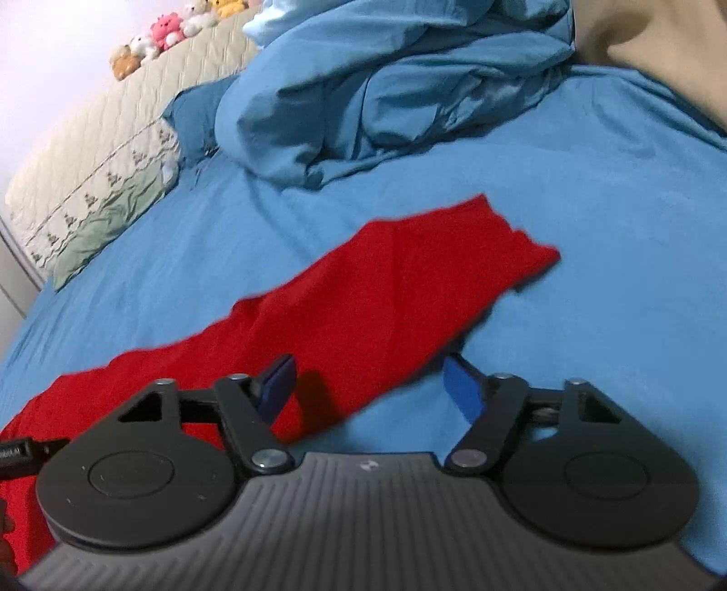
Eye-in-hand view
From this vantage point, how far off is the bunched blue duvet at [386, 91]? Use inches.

Roughly 11.1 in.

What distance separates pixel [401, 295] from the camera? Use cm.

The depth is 16.0 cm.

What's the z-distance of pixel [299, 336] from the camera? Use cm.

Close to 16.8 cm.

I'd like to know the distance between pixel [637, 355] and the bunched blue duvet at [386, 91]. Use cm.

The distance is about 29.7 cm.

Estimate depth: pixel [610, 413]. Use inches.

Roughly 2.5 in.

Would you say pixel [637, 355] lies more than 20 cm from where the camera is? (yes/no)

no

